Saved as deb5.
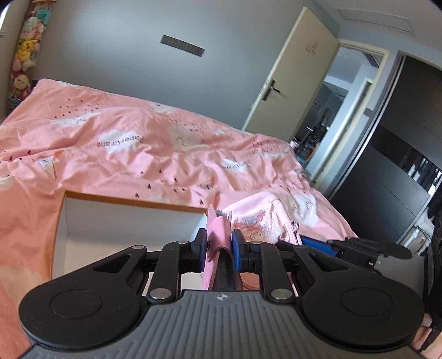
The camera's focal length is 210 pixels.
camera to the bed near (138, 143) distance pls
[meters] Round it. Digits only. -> 0.7
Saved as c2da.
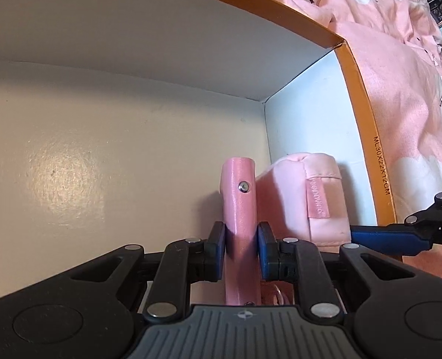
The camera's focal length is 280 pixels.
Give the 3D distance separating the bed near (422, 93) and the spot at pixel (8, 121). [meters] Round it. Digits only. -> 0.5
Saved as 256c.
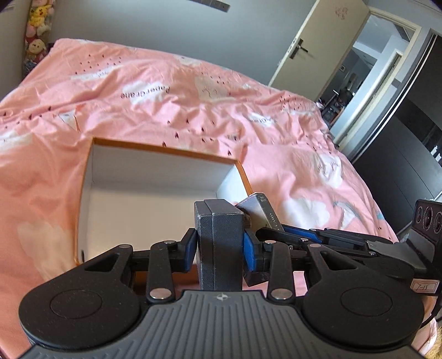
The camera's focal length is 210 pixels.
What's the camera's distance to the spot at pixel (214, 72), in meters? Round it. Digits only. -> 1.0
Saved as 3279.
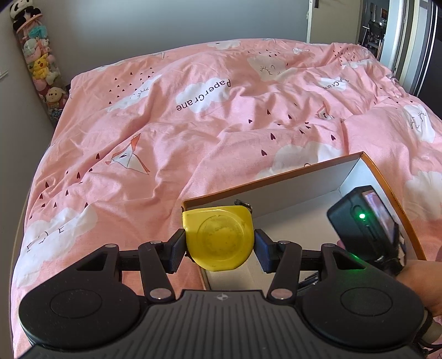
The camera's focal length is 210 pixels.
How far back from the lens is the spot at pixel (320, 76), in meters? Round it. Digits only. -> 0.7
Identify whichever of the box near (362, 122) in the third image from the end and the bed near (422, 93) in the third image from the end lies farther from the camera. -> bed
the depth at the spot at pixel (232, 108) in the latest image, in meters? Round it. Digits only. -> 0.5
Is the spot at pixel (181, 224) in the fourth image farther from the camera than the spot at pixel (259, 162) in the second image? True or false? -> True
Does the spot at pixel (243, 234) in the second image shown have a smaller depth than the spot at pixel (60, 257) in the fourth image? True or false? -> True
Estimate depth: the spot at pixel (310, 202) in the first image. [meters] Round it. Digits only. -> 0.8
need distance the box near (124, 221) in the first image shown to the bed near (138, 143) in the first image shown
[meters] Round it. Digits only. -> 0.4
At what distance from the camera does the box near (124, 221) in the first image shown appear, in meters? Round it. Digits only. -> 0.4
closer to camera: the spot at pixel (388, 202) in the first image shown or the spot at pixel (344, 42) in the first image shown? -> spot at pixel (388, 202) in the first image shown
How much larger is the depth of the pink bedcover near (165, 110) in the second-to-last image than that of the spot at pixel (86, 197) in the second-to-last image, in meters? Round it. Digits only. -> 0.3
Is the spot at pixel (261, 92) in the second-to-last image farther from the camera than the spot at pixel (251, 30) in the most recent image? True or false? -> False
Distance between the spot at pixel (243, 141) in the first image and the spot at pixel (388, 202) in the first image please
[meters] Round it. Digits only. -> 1.5
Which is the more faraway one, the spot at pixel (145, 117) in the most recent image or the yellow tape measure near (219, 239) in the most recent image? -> spot at pixel (145, 117) in the most recent image
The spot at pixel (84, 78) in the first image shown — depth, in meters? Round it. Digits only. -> 1.4
